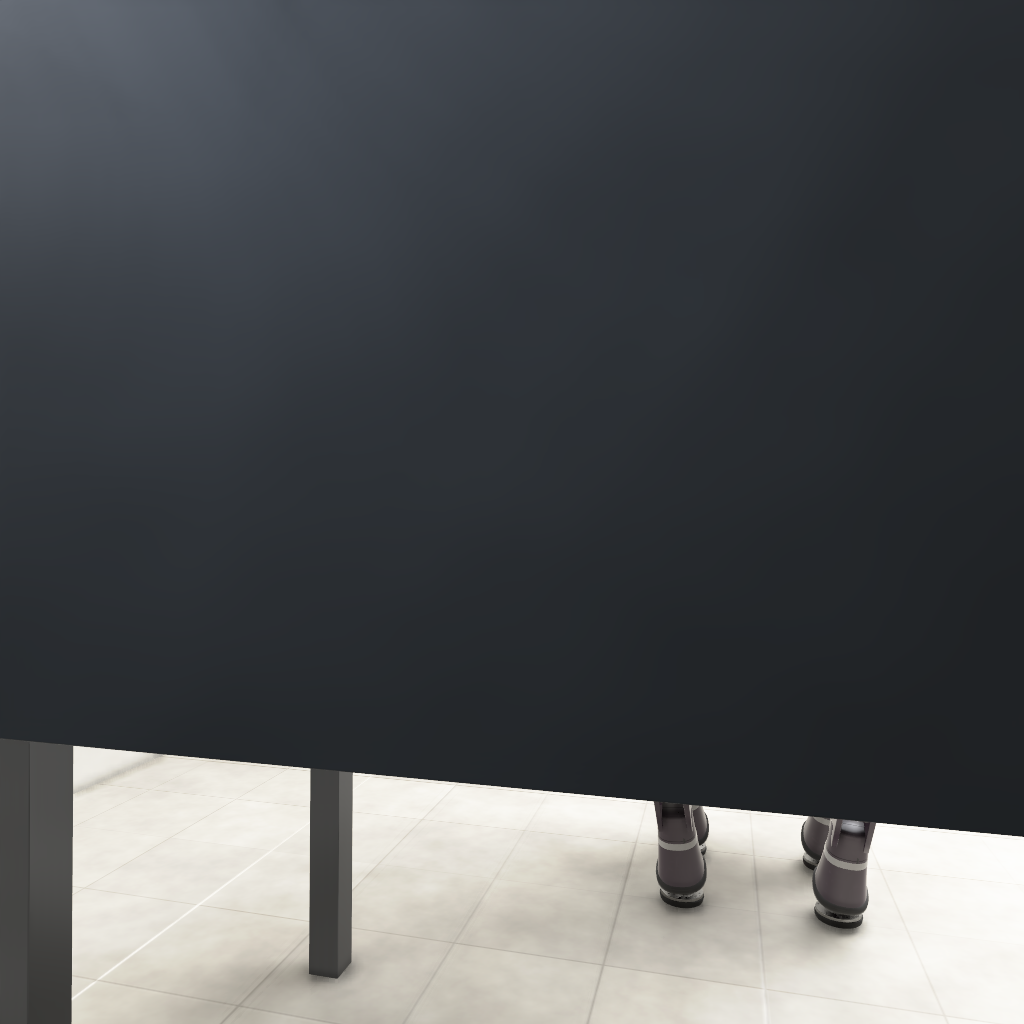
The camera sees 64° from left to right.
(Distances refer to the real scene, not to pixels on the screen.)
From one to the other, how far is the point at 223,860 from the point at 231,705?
5.639ft

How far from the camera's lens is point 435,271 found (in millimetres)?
525

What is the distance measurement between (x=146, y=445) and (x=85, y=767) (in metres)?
2.38

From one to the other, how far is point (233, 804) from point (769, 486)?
2.34 metres

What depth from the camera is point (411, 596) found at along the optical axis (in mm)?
529

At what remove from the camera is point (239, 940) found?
5.415 feet

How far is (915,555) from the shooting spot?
1.488ft

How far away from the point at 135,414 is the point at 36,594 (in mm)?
157

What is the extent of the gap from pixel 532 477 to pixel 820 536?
17.3 centimetres

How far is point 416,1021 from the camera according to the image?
4.570ft

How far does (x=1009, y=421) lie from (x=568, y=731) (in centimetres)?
30.5

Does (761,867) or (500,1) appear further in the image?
(761,867)

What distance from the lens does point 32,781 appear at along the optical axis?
84.2cm

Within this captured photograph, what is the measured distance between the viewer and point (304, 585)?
54.9cm

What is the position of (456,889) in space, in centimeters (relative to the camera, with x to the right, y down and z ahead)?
(-12.8, 87.2, 188.0)

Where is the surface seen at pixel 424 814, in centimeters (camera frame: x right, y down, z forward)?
(-25.2, 87.1, 234.2)

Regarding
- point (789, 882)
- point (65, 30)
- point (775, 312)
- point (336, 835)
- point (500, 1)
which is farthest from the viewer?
point (789, 882)

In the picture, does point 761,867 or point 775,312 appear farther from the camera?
point 761,867

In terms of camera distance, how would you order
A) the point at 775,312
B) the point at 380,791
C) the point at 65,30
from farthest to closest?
the point at 380,791 > the point at 65,30 > the point at 775,312

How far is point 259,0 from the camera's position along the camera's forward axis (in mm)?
558

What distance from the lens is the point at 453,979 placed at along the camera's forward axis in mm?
1518

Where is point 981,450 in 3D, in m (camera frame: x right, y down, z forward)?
(0.257, -0.034, 0.445)

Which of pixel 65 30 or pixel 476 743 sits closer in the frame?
pixel 476 743
